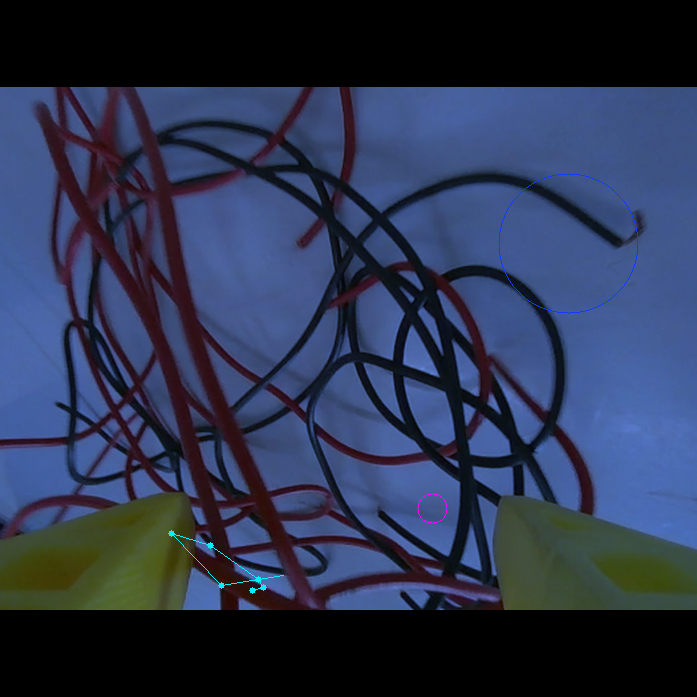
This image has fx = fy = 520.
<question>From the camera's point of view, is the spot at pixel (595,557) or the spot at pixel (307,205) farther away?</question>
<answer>From the camera's viewpoint, the farther of the spot at pixel (307,205) and the spot at pixel (595,557) is the spot at pixel (307,205).</answer>
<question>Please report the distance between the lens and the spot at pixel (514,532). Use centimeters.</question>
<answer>In this image, the depth of the spot at pixel (514,532) is roughly 8.6 cm.</answer>
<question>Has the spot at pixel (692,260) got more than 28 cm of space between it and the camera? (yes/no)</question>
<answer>No.</answer>
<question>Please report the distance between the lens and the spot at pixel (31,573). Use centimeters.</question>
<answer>In camera coordinates, the spot at pixel (31,573) has a depth of 7.1 cm.</answer>
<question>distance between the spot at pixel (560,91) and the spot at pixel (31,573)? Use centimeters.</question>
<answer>In the real scene, the spot at pixel (560,91) and the spot at pixel (31,573) are separated by 15.3 cm, point to point.</answer>
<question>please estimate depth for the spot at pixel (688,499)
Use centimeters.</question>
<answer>The spot at pixel (688,499) has a depth from the camera of 16.3 cm.</answer>
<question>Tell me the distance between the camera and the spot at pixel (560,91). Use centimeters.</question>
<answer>The spot at pixel (560,91) is at a depth of 13.4 cm.</answer>
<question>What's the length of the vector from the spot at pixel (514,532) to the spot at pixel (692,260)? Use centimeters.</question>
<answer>The straight-line distance between the spot at pixel (514,532) and the spot at pixel (692,260) is 9.7 cm.</answer>
